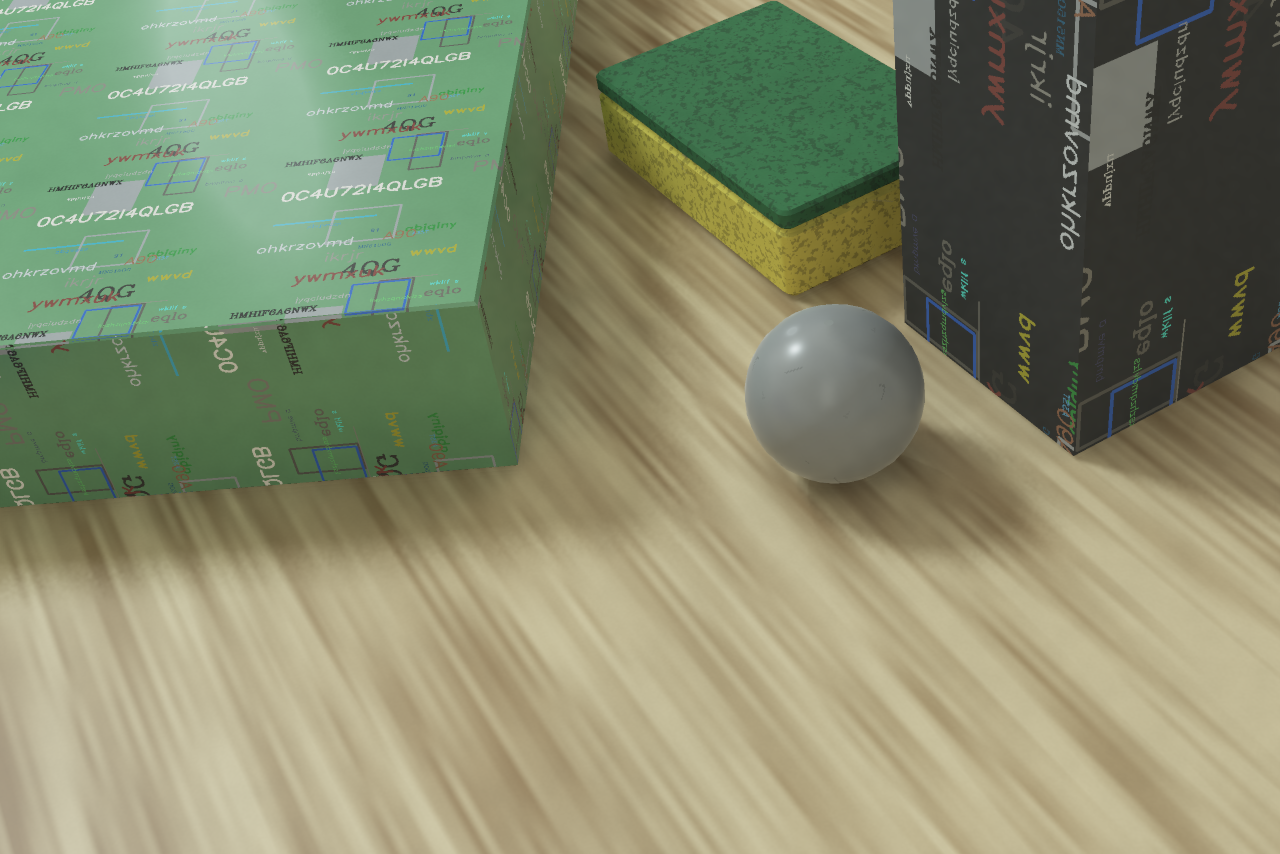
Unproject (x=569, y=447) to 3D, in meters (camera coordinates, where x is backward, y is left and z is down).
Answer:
(-0.417, 0.018, 0.005)

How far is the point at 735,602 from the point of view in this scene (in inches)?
14.49

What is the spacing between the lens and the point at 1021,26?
335 mm

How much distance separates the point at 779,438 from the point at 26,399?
7.43 inches

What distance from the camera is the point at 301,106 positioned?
465 mm

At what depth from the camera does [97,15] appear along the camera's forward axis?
53.2 centimetres

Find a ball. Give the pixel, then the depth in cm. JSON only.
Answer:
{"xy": [834, 393], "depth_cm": 36.4}

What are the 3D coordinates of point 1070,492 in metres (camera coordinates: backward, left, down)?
(-0.380, -0.102, 0.015)

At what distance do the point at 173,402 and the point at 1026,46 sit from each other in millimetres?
221

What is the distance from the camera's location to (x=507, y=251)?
423 millimetres

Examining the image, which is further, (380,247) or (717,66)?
(717,66)

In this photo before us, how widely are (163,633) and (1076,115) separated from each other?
24.0 centimetres

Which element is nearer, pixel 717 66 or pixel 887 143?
pixel 887 143

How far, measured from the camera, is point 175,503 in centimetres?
42.1

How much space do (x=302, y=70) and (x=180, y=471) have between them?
135mm

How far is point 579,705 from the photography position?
0.352m

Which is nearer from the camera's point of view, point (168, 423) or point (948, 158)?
point (948, 158)

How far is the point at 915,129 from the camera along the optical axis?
389 mm
